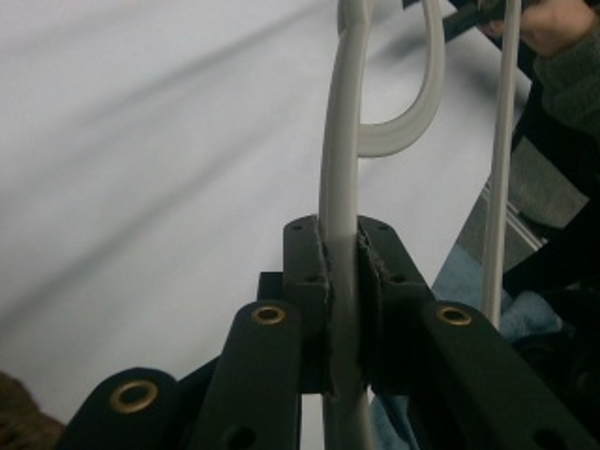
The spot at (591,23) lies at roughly 14.9 inches from the camera.
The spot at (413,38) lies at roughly 18.6 inches from the camera.
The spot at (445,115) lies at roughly 17.3 inches from the camera.
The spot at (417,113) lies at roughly 6.0 inches from the camera.
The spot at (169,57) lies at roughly 12.4 inches from the camera.
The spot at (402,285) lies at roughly 3.1 inches from the camera.
